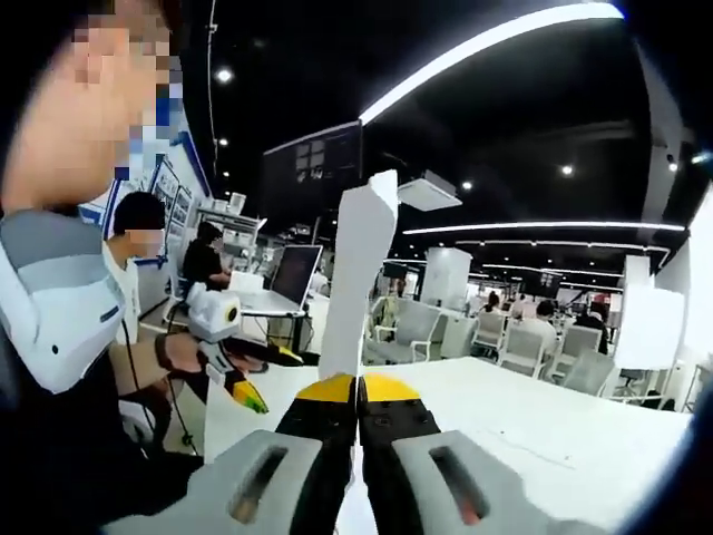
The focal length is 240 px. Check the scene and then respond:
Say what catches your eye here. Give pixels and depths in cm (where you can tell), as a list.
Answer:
- monitor (292, 273): 93.1 cm
- desk (535, 429)

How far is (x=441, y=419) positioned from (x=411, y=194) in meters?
3.420

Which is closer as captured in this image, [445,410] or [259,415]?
[259,415]

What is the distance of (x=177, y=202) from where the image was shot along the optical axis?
2.670 m

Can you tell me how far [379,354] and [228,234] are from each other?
400.7 cm

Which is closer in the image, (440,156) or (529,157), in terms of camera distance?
(529,157)

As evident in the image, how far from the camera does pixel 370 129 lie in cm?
259.5

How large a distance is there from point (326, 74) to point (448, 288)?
5613mm

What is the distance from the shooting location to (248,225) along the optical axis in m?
4.684

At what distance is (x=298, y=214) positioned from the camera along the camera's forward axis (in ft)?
3.042

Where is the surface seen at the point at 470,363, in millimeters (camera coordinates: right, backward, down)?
(541, -961, 443)

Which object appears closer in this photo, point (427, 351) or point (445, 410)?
point (445, 410)

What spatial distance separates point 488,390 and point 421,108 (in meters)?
2.571

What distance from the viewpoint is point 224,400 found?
0.377m

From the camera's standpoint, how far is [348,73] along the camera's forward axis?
170.9 cm

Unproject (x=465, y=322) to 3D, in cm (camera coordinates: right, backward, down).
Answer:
(168.5, -332.8, 80.7)

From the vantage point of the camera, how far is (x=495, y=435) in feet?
1.235

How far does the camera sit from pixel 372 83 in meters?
1.808
